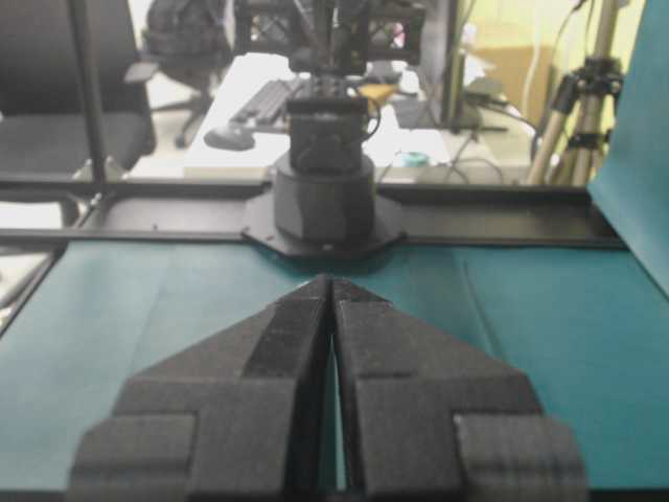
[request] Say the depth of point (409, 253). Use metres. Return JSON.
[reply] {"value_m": 0.779}
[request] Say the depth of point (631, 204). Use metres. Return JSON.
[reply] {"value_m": 0.826}
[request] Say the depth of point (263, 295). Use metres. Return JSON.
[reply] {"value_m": 0.697}
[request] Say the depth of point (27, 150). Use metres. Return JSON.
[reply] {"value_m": 1.733}
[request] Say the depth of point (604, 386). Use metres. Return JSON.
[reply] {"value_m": 0.588}
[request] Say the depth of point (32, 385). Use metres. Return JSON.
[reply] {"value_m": 0.569}
